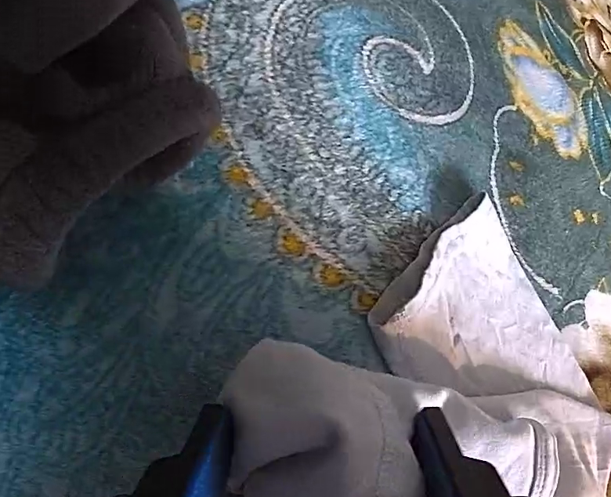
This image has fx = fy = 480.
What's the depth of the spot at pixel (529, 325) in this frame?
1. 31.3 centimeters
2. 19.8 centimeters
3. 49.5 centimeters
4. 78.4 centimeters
2
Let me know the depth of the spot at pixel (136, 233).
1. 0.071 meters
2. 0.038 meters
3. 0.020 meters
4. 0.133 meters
4
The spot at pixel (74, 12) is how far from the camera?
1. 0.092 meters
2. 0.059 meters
1
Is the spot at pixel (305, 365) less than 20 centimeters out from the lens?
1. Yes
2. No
1
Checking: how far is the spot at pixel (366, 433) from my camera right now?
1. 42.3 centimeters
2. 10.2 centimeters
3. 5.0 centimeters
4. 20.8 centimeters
2
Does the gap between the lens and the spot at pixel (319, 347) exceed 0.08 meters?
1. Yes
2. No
1
